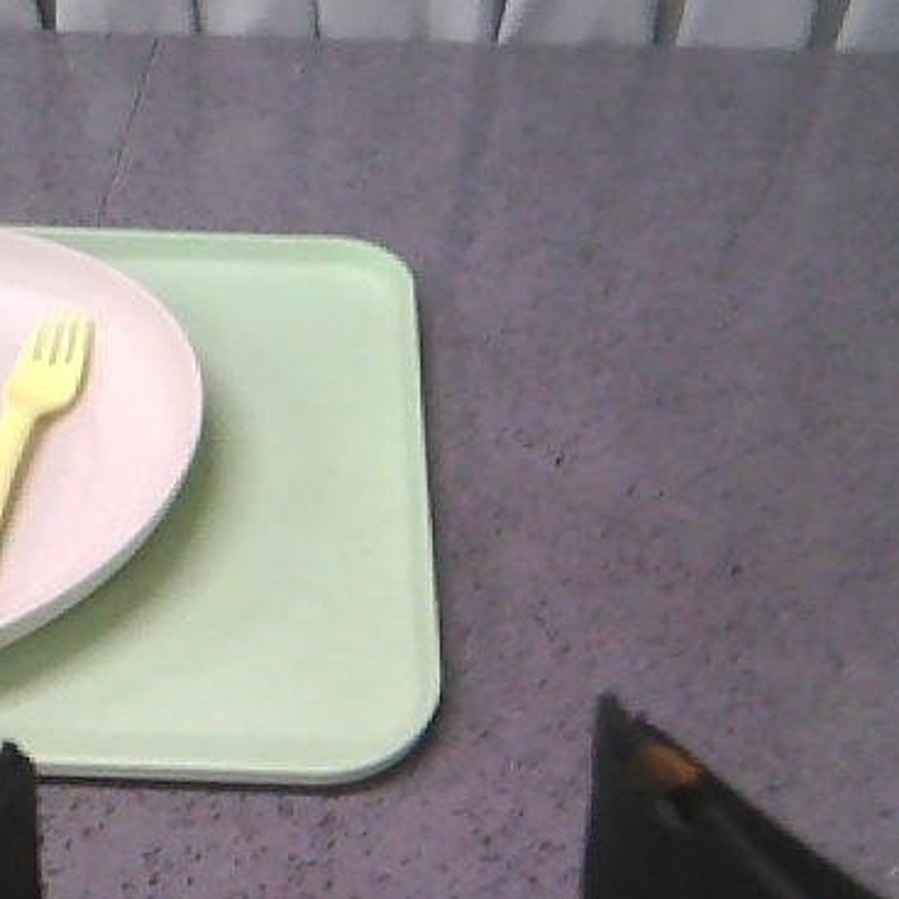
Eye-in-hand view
How far should I advance the hand so its fingertips are level with the light-green tray near [265, 646]? No need to be exact. Say it as you would aloud. Twenty-two centimetres
If I wanted my jaws lined up with the light-green tray near [265, 646], how far would I slide sideways? No need to be exact. Say it as you would aloud. Left: one centimetre
